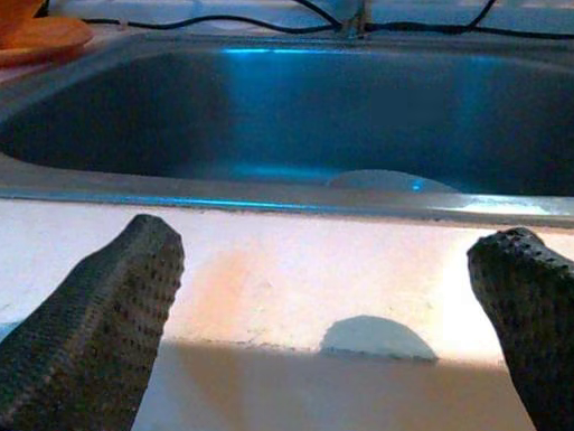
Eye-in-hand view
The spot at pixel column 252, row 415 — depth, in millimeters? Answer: Its depth is about 130 mm.
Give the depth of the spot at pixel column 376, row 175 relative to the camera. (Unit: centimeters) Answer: Close to 47.5 cm.
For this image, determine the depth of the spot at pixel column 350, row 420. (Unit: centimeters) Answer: Approximately 12.3 cm.
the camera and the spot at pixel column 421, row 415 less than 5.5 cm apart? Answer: no
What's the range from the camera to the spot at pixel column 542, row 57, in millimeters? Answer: Maybe 455 mm.
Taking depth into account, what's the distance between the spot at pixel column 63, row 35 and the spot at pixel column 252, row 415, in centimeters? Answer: ~48.1 cm
